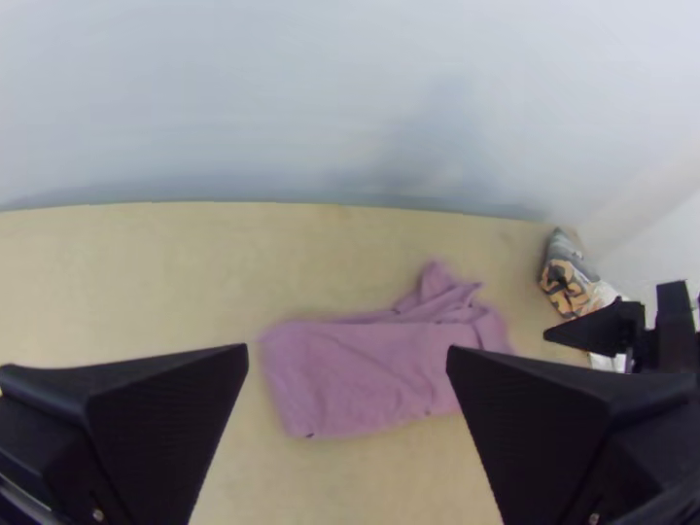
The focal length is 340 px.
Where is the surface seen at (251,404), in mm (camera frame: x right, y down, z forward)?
(-94, 135, 289)

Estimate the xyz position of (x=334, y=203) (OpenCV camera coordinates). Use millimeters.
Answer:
(-22, -85, 480)

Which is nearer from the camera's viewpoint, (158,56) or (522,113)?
(158,56)

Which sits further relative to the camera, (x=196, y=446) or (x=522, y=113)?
(x=522, y=113)

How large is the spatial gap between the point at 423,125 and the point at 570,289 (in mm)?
365

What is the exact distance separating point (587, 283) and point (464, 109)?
362mm

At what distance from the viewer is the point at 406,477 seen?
303 mm

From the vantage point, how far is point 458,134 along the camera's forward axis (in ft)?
1.361

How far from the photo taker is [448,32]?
0.270 metres

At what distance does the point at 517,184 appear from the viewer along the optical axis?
22.31 inches

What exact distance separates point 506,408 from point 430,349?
32.3 centimetres

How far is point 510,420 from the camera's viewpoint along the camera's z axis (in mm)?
69

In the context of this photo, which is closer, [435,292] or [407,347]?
[407,347]

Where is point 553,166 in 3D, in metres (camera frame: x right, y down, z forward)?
(0.392, -0.186, 0.542)

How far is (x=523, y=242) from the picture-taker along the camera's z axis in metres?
0.556

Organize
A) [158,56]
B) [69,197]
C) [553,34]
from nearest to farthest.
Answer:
[158,56] → [553,34] → [69,197]

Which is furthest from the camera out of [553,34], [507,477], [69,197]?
[69,197]

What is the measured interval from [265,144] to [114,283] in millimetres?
225

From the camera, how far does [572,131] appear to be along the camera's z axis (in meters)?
0.451

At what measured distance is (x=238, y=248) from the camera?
35.7 cm

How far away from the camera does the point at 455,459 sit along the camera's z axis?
0.330 m

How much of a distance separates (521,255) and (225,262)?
0.478 m

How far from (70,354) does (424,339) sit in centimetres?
39.4
